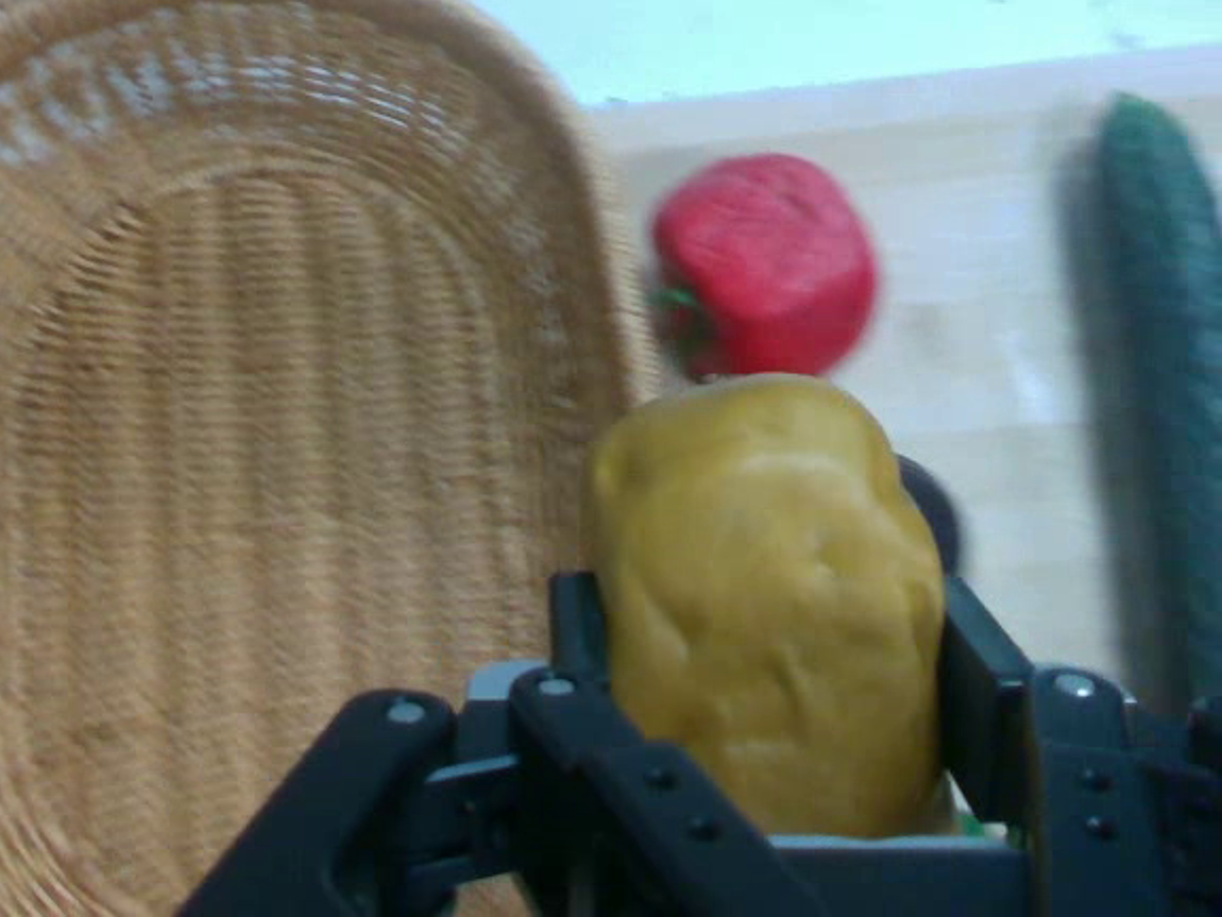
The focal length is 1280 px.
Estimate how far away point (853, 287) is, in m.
0.398
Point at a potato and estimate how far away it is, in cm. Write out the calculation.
Location: (766, 586)
Edge pixels: (606, 610), (943, 605)
Size in pixels = √((943 - 606)² + (610 - 605)²) = 337 px
True size ≈ 4.2 cm
Depth = focal length × true size / size in pixels = 1280 × 4.2 / 337 = 16.0 cm
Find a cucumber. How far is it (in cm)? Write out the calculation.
Location: (1163, 368)
Edge pixels: (1158, 105), (1158, 597)
Size in pixels = 597 - 105 = 492 px
True size ≈ 16.8 cm
Depth = focal length × true size / size in pixels = 1280 × 16.8 / 492 = 43.7 cm
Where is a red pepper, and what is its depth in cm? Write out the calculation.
Location: (766, 266)
Edge pixels: (659, 268), (878, 261)
Size in pixels = √((878 - 659)² + (268 - 261)²) = 219 px
True size ≈ 6.7 cm
Depth = focal length × true size / size in pixels = 1280 × 6.7 / 219 = 39.2 cm
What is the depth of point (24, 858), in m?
0.402
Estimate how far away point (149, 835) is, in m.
0.409
